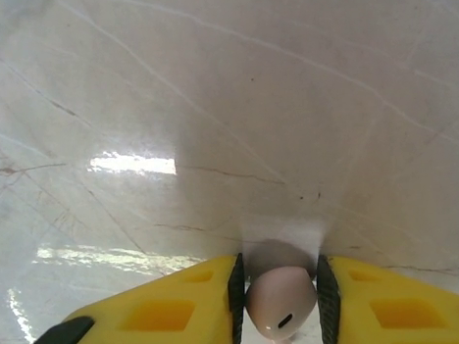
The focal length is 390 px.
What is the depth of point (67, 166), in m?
0.084
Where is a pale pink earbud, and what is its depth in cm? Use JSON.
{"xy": [282, 295], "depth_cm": 8.6}
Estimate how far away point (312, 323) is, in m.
0.100
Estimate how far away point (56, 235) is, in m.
0.094
